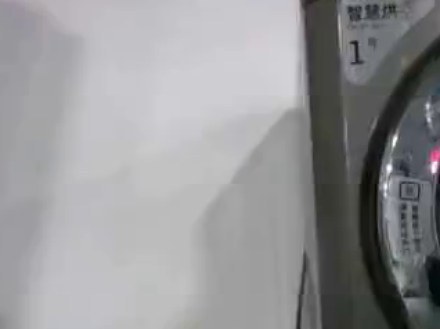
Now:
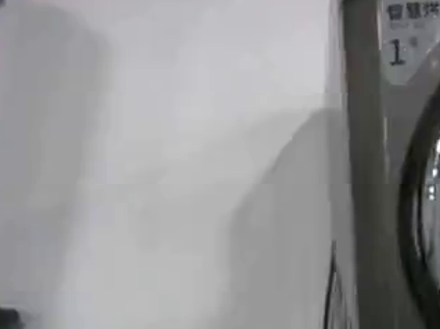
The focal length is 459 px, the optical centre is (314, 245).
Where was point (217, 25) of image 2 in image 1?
[190, 24]
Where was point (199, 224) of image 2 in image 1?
[172, 223]
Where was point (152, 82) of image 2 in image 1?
[123, 80]
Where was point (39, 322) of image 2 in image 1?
[6, 324]
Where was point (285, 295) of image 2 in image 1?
[258, 294]
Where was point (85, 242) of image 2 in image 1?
[54, 242]
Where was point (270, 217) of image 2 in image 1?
[243, 216]
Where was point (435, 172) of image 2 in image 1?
[389, 169]
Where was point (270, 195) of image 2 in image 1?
[243, 194]
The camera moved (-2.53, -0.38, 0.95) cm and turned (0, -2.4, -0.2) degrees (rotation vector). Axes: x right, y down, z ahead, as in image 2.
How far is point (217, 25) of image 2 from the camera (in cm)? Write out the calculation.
Same point in image 1: (190, 24)
Lens distortion: small
Without the rotation = (190, 24) rotated by (0, 2.4, 0.2) degrees = (211, 26)
Disparity in x = 211 - 217 = -6 px, too small to triangulate
Depth by eye ≈ 149.5 cm
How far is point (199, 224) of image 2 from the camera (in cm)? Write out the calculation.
Same point in image 1: (172, 223)
Lens distortion: small
Without the rotation = (172, 223) rotated by (0, 2.4, 0.2) degrees = (193, 223)
Disparity in x = 193 - 199 = -6 px, too small to triangulate
Depth by eye ≈ 145.9 cm
